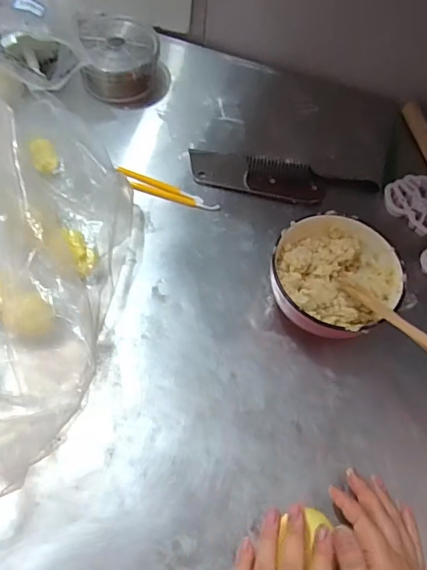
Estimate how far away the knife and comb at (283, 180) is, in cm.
62.6
